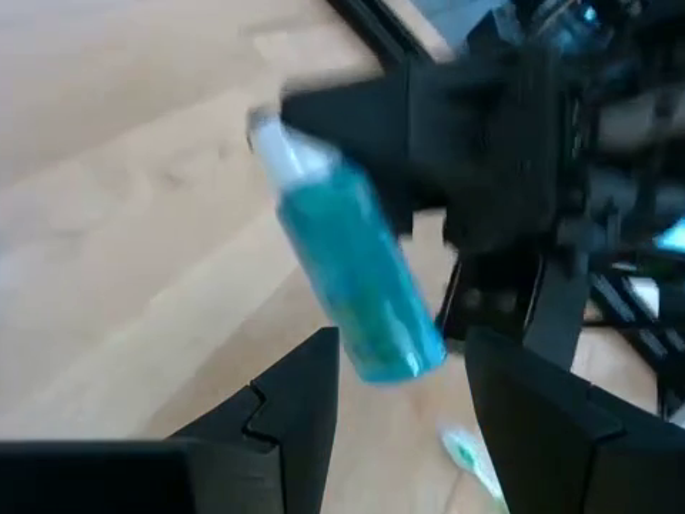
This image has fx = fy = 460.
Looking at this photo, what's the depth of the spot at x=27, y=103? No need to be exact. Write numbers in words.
Two hundred seventy-five millimetres.
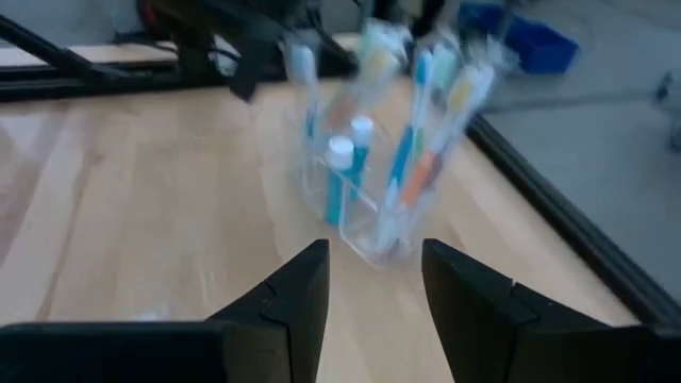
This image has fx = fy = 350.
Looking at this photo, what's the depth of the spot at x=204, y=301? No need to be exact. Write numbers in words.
Two hundred ninety-two millimetres.
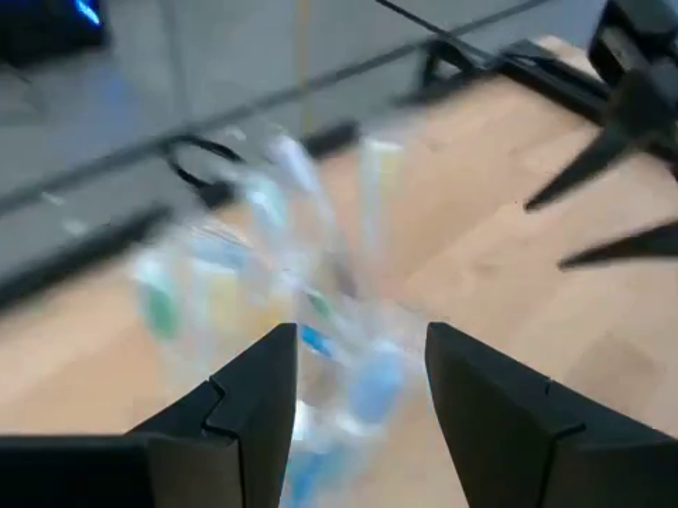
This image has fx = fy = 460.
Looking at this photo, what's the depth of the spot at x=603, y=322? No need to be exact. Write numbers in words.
Three hundred eighty-nine millimetres.
